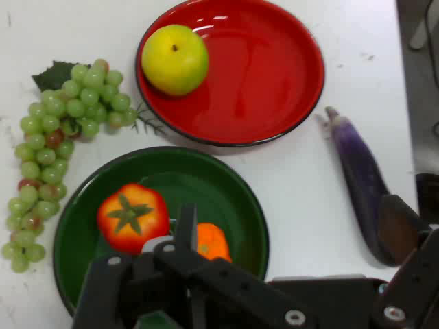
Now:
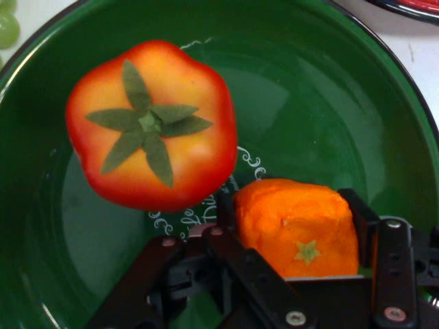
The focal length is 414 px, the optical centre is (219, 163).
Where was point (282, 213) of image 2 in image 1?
hidden
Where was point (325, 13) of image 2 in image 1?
[197, 160]
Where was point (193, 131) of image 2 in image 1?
[147, 213]
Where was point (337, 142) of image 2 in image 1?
[216, 211]
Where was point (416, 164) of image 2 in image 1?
[248, 212]
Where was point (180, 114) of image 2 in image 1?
[142, 207]
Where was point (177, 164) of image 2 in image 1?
[143, 226]
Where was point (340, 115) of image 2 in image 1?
[215, 199]
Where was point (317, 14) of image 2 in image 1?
[194, 161]
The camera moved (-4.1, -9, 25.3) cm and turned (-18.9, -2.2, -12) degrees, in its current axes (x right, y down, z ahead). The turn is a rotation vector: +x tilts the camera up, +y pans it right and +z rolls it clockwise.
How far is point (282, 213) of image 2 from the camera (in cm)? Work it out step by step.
Match in image 1: hidden, so can't triangulate
Estimated depth ≈ 16.3 cm
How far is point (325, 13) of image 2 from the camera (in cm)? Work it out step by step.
Match in image 1: (197, 160)
Lens distortion: small
Corrected for the turn = (197, 160) rotated by (18.9, 2.2, 12) degrees = (228, 16)
Parallax in x = 228 − 325 = -97 px
Pixels from centre = 228 − 219 = 9 px
Depth = (focal length × move right − pixels from centre × move ahead) ÷ parallax = (414 × (-4.1) − 9 × 25.3) ÷ (-97) = (-1697.4 − 227.7) ÷ (-97) = -1925.1 ÷ (-97) = 19.8 cm
